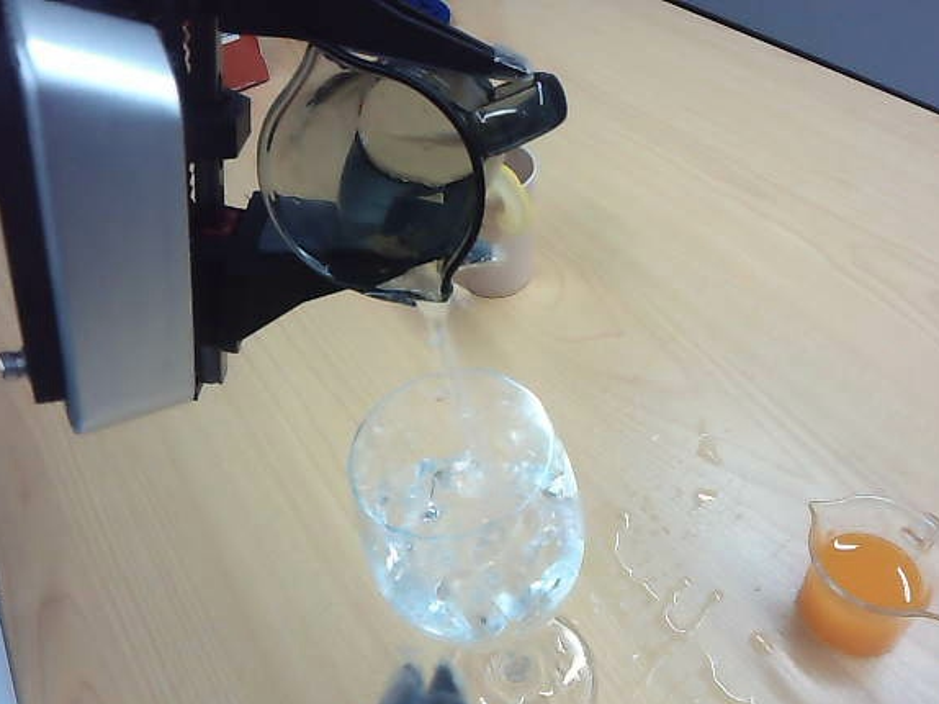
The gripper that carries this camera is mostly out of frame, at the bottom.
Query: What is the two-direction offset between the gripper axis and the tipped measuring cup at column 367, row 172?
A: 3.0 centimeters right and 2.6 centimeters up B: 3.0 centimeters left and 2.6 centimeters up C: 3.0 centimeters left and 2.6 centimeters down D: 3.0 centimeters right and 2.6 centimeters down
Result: B
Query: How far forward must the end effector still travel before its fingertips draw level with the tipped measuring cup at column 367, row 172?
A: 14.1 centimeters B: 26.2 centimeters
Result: A
